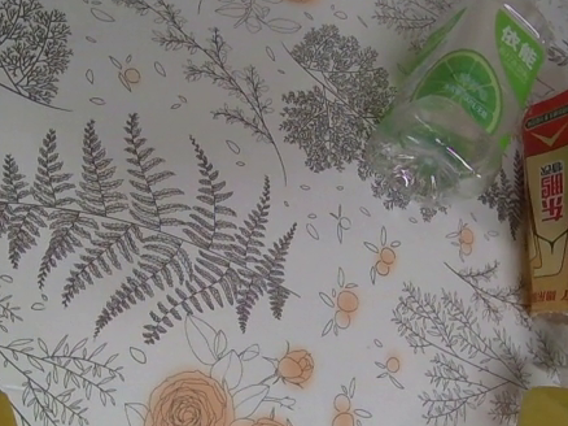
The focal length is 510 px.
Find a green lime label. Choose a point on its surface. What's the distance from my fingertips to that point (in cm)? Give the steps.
Where the fingertips would meet: pixel (265, 413), depth ≈ 9.4 cm
Green lime label: pixel (463, 78), depth ≈ 24.9 cm
Ahead = object depth - fingertip depth = 24.9 - 9.4 = 15.5 cm
Right of the fingertips ≈ 10.1 cm
Down from the fingertips ≈ -10.8 cm
Total distance = √(ahead² + right² + down²) = √(15.5² + 10.1² + (-10.8)²) = 21.4 cm
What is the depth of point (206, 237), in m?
0.242
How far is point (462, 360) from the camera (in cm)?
29.0
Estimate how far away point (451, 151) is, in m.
0.242
